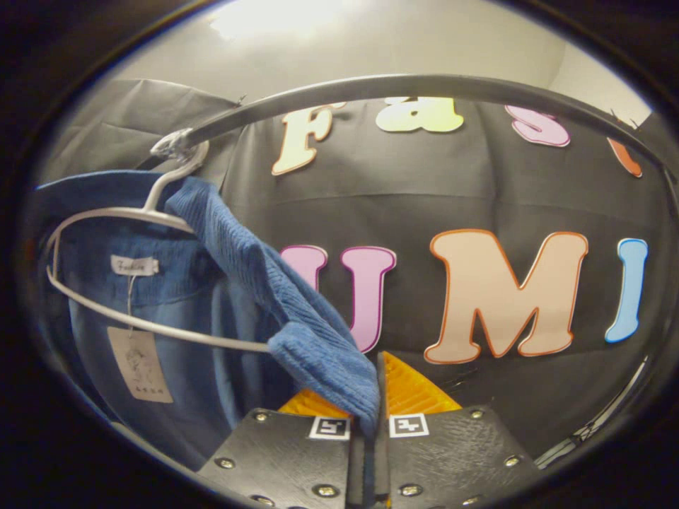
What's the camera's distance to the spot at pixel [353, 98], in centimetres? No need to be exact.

10 cm

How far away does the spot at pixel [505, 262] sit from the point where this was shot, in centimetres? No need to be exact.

33 cm

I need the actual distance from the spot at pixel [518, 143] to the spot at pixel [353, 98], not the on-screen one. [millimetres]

574 mm

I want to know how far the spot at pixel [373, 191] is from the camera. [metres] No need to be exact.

0.50 m

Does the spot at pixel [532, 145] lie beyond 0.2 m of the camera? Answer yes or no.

yes

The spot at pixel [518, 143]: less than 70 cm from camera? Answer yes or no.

yes

